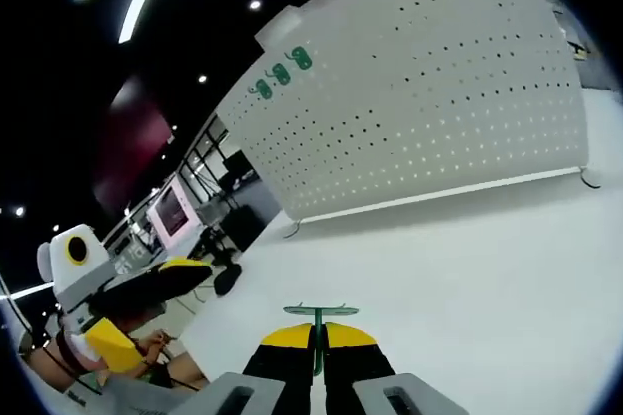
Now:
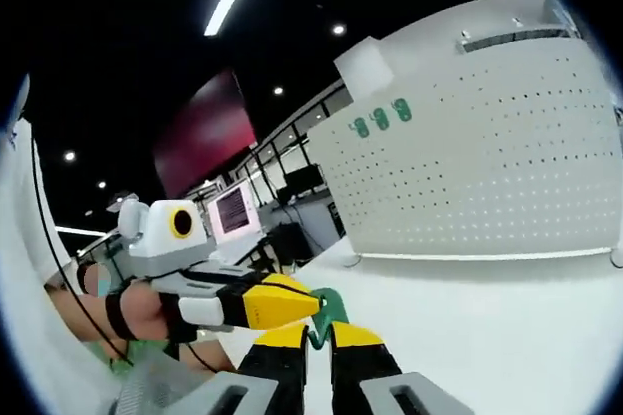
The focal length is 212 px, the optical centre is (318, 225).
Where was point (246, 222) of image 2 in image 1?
[186, 219]
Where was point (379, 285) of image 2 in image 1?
[319, 249]
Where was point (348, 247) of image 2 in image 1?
[285, 217]
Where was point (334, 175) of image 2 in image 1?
[249, 146]
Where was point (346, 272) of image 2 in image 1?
[287, 243]
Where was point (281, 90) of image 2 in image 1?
[205, 78]
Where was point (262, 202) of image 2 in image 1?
[211, 194]
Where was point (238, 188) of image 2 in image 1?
[170, 187]
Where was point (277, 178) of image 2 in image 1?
[217, 166]
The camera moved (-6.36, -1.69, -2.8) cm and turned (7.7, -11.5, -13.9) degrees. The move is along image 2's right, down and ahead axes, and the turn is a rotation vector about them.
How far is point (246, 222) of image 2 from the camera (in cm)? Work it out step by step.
In image 1: (186, 219)
Lens distortion: too large to triangulate
Depth ≈ 81.7 cm
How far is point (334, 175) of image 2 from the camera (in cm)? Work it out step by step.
In image 1: (249, 146)
Lens distortion: too large to triangulate
Depth ≈ 52.2 cm
